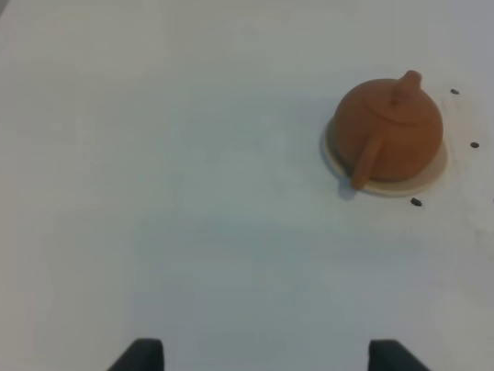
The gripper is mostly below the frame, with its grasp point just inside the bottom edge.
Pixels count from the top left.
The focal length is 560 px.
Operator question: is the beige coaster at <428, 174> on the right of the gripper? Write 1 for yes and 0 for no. 1
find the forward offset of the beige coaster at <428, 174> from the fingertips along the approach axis 13.7 inches from the fingertips.
